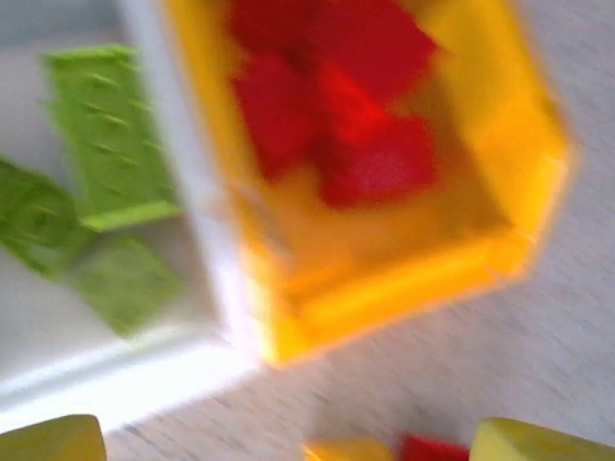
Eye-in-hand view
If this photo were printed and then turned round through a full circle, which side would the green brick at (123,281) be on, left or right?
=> Left.
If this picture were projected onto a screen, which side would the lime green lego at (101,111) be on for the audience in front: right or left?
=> Left.
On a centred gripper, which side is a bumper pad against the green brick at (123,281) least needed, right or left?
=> Right.
